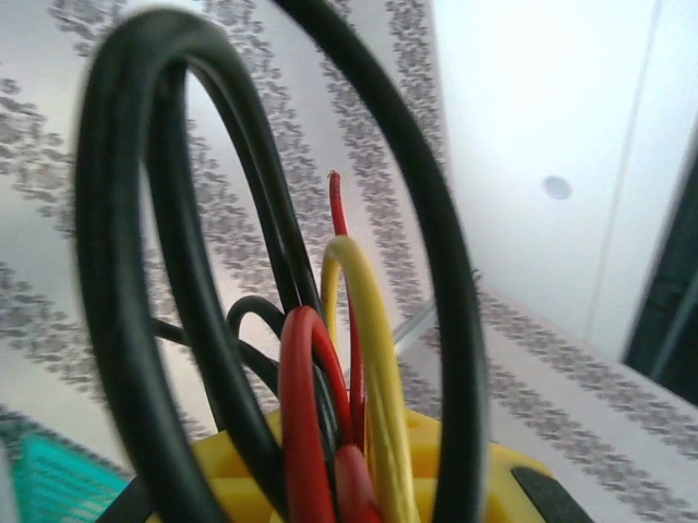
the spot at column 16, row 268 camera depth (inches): 19.2
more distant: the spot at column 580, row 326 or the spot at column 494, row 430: spot at column 580, row 326
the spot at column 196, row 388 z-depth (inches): 29.1
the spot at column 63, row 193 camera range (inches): 19.0
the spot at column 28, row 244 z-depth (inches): 19.0
